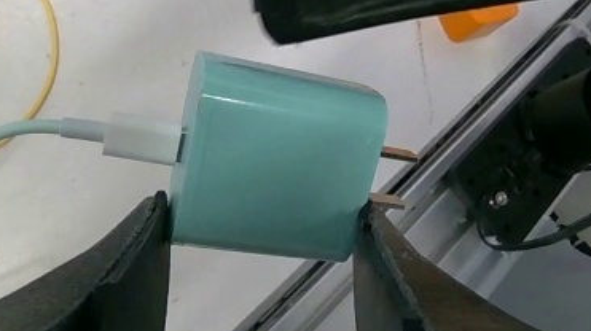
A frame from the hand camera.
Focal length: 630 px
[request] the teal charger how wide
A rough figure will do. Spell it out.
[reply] four centimetres
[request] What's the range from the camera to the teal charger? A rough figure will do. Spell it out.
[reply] thirteen centimetres
